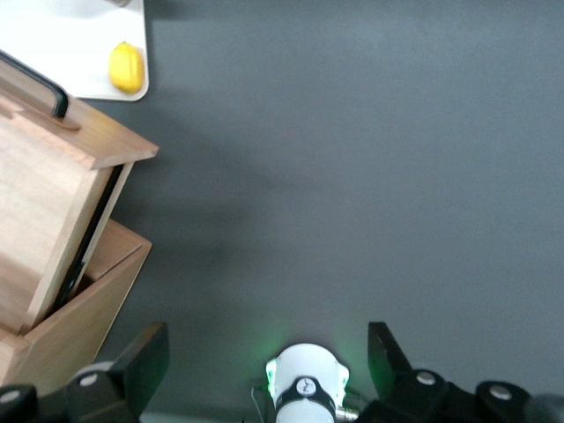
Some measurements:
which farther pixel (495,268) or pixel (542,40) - Pixel (495,268)
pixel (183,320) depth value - 78.0 cm
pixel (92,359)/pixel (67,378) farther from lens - Pixel (92,359)
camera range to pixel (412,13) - 56.3 cm
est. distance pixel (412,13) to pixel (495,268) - 51.4 cm
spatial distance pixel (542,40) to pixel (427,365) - 68.1 cm
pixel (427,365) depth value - 77.2 cm
